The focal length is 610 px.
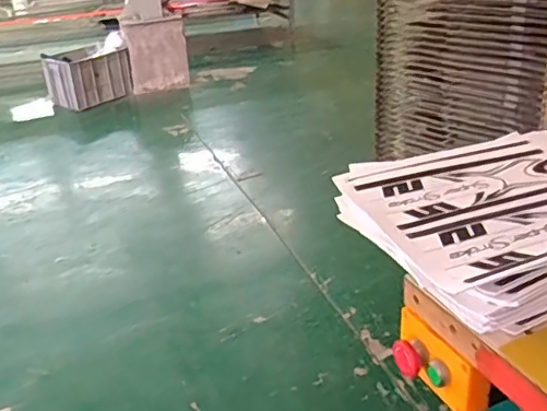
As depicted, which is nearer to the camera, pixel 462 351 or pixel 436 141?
pixel 462 351

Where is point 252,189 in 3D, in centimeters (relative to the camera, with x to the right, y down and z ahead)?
(-9.4, -7.4, 274.5)

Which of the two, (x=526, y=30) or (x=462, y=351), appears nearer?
(x=462, y=351)

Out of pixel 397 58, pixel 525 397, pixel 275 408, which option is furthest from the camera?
pixel 397 58

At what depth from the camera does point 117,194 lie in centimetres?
273.4

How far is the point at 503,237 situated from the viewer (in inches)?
24.29

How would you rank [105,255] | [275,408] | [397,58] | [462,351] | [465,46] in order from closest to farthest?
[462,351] < [275,408] < [465,46] < [397,58] < [105,255]

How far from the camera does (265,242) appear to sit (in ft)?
7.44

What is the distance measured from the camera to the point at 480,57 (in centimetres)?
180.7

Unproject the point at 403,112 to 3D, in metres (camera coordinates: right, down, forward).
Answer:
(0.451, -0.327, 2.120)

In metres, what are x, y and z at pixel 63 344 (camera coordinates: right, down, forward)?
(-0.618, 0.406, 1.834)

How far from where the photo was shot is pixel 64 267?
2203mm

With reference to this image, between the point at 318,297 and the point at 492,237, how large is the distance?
1377mm

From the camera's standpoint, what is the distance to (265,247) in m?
2.23

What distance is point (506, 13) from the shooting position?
170.3 cm

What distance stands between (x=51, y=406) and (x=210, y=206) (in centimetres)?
111.7

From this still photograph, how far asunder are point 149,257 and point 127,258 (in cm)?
7.9

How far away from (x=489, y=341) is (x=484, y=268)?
0.220 feet

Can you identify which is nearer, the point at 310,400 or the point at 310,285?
the point at 310,400

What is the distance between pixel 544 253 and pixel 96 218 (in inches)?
86.84

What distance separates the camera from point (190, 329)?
186.2cm

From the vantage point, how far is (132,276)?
216.3 centimetres

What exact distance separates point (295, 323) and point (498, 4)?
1.09 m
